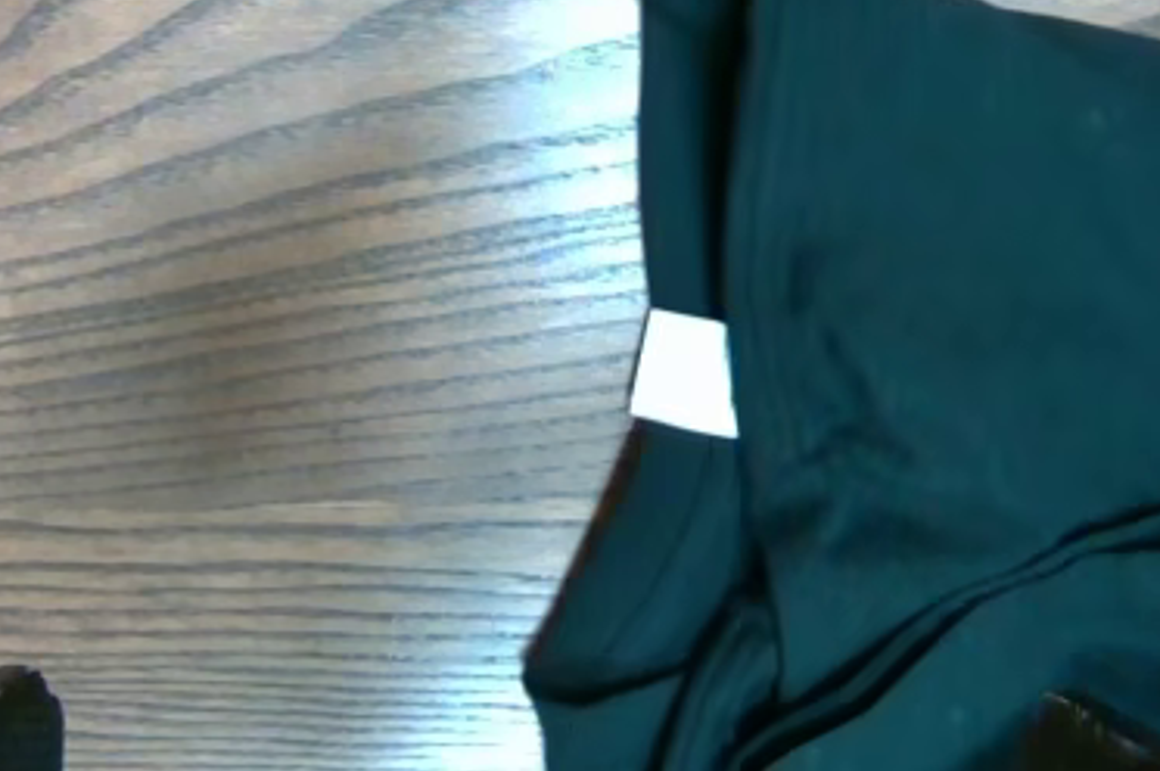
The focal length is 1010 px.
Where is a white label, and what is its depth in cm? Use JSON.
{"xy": [682, 399], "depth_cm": 24.4}
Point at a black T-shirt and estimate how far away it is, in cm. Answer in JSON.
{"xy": [1105, 268], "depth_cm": 23.9}
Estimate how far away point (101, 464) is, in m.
0.240
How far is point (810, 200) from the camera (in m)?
0.232
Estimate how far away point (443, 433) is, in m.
0.244
